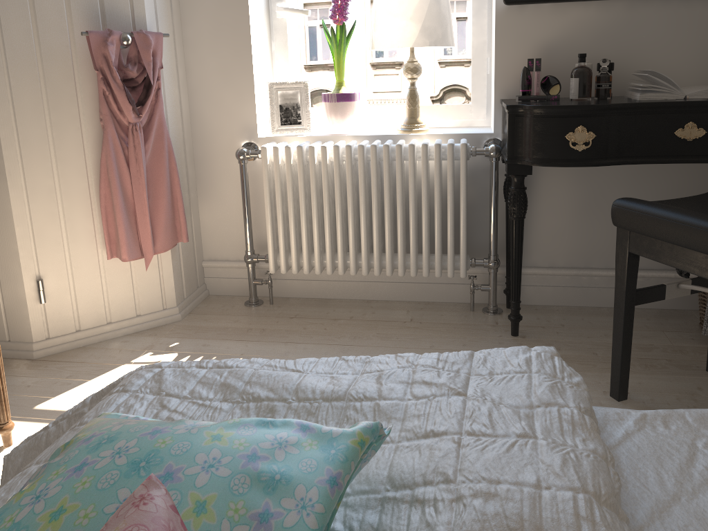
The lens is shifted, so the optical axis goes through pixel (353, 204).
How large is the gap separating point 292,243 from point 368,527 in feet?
6.05

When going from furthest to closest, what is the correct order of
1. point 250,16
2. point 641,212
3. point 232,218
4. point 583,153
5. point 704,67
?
point 232,218 > point 250,16 > point 704,67 > point 583,153 > point 641,212

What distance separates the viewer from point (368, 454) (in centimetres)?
63

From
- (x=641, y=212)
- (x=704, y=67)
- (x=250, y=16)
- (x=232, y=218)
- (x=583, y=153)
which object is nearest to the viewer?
(x=641, y=212)

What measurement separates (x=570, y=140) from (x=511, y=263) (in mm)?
485

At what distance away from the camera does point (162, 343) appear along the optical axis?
2.23m

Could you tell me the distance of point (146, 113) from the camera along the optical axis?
7.32 ft

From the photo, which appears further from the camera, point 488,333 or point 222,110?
point 222,110

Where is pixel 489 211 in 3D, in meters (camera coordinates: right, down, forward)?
(0.54, 0.03, 2.42)

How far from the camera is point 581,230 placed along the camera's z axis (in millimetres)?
2374

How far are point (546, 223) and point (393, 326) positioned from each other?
0.72 metres

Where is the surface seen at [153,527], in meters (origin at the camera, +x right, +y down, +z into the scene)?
(-0.13, 0.21, 0.40)

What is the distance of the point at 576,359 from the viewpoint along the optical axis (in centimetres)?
200

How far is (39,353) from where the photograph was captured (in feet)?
7.04

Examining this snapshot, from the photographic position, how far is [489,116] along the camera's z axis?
2.60 meters

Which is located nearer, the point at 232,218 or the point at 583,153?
the point at 583,153

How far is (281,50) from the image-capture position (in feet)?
8.75

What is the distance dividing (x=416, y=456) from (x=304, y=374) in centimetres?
27

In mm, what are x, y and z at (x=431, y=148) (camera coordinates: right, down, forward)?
(289, -209, 2286)

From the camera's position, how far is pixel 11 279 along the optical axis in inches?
82.9

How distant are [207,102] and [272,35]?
1.42 feet

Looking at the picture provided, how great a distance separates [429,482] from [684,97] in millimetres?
1782

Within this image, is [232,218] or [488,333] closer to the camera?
[488,333]
